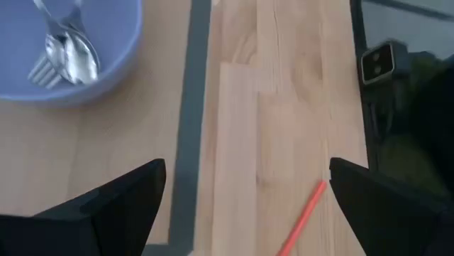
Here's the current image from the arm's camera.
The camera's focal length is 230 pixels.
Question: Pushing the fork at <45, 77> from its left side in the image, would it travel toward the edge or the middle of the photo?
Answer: the middle

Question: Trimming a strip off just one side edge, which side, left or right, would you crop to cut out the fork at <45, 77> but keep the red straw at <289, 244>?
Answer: left

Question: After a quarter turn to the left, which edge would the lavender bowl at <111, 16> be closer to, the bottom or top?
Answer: bottom

